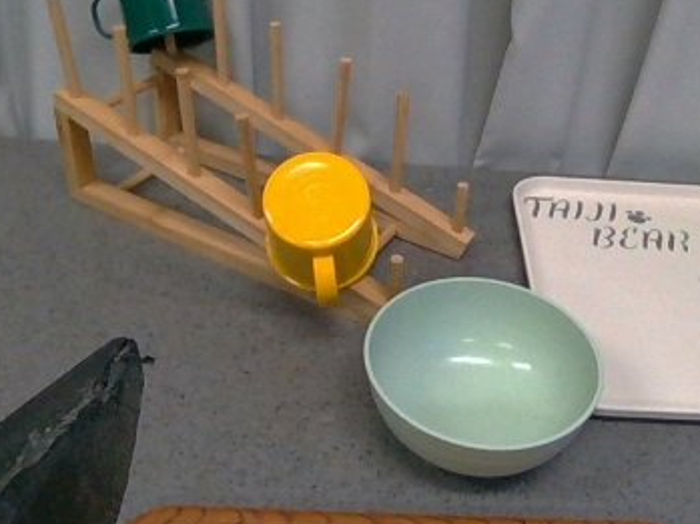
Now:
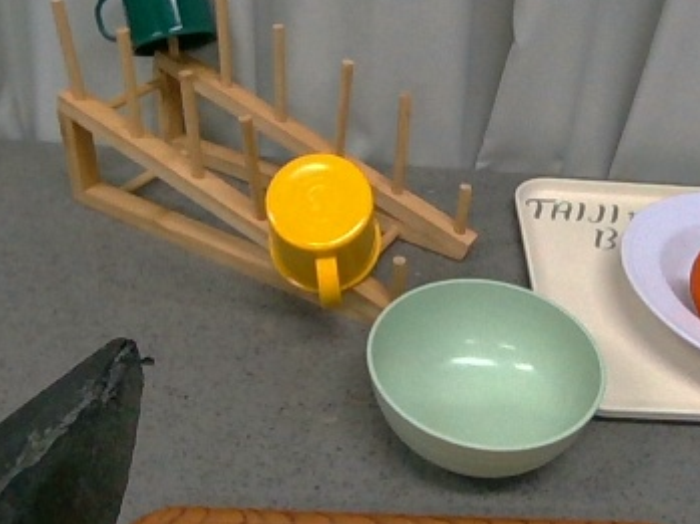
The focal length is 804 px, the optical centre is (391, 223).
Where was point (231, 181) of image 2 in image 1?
[228, 179]
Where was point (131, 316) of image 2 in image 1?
[127, 314]
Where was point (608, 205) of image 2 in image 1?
[606, 204]
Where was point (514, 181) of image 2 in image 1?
[512, 179]
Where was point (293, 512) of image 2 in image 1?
[290, 512]
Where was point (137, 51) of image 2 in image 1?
[133, 48]
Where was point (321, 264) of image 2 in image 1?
[318, 262]
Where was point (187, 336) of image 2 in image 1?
[184, 334]
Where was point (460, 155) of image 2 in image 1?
[458, 153]
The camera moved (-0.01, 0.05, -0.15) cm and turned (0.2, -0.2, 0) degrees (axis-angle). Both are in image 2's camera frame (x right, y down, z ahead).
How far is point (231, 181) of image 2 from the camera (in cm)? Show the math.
Same point in image 1: (228, 179)
Lens distortion: small
Corrected for the turn = (228, 179) rotated by (-0.2, 0.2, 0) degrees = (231, 182)
Shift in y = 182 - 181 = 1 px, too small to triangulate
Depth by eye: about 70.1 cm
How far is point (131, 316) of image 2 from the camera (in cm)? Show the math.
Same point in image 1: (127, 314)
Lens distortion: small
Corrected for the turn = (127, 314) rotated by (-0.2, 0.2, 0) degrees = (130, 317)
Shift in x = 130 - 131 = -1 px, too small to triangulate
Depth by eye: about 56.0 cm
